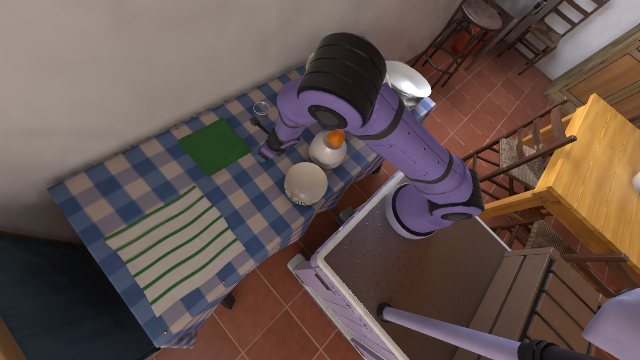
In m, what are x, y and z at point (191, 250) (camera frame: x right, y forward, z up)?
(-0.431, 0.757, -0.237)

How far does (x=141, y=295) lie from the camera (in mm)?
683

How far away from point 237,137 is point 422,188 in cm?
74.7

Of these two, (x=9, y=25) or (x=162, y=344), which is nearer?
(x=9, y=25)

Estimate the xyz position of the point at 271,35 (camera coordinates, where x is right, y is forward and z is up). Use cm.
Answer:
(-19.7, 91.4, 58.6)

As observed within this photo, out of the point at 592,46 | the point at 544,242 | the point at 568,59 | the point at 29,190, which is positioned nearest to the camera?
the point at 29,190

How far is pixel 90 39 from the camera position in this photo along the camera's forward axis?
0.54 metres

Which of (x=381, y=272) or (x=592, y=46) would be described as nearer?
(x=381, y=272)

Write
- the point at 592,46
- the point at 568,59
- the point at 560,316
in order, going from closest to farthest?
the point at 560,316
the point at 592,46
the point at 568,59

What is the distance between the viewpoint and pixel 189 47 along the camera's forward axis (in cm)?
71.7

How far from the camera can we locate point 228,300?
1.21 meters

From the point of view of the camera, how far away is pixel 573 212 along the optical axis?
49.11 inches

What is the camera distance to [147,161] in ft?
2.72

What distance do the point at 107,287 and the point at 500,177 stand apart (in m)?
3.13

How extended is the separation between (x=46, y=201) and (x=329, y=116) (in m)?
1.08

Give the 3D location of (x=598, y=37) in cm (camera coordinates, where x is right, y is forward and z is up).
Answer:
(345.5, 279.7, 176.8)

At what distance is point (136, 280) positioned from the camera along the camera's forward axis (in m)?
0.69

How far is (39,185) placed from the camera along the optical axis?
2.369 feet

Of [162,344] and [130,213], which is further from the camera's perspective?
[130,213]

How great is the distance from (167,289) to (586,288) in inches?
49.76

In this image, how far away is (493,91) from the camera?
284.2cm

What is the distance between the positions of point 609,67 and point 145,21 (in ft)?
14.19

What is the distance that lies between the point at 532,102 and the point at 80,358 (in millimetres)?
4464
